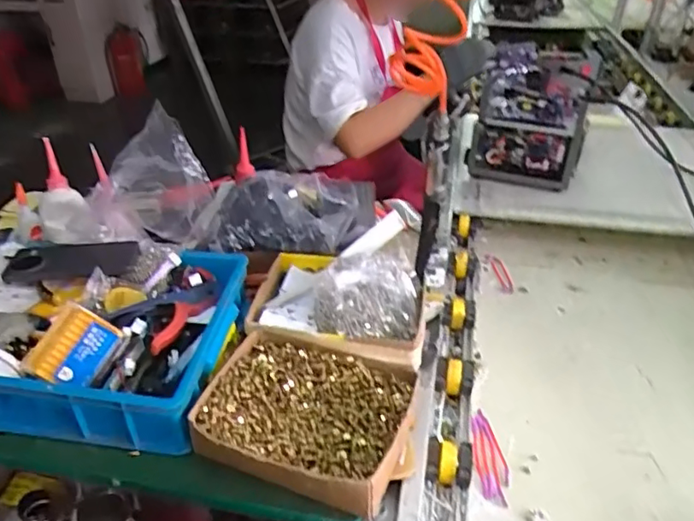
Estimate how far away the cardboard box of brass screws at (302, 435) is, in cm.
62.1
